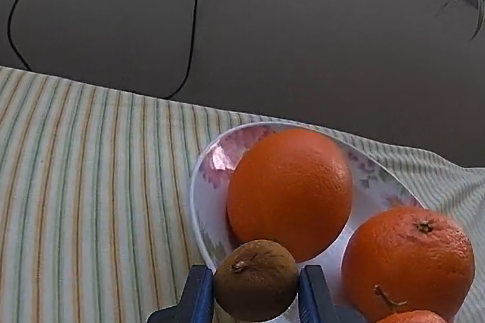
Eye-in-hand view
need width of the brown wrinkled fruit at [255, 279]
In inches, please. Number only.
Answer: 1.0
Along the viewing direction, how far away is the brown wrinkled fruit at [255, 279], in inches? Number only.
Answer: 4.4
